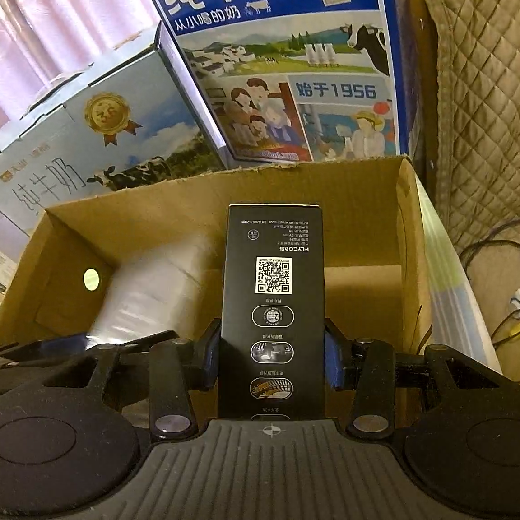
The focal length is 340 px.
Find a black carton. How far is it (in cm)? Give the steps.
Pixel: (273, 299)
Edges: (222, 311), (324, 311)
Span in the image = 324 − 222 = 102 px
Physical span ≈ 3.7 cm
Depth = focal length × physical span ÷ span in the image = 340 × 3.7 ÷ 102 = 12.3 cm
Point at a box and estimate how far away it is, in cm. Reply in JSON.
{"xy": [376, 270], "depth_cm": 29.1}
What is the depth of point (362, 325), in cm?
27.0
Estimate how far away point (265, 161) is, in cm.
41.0
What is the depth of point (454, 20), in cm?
26.8
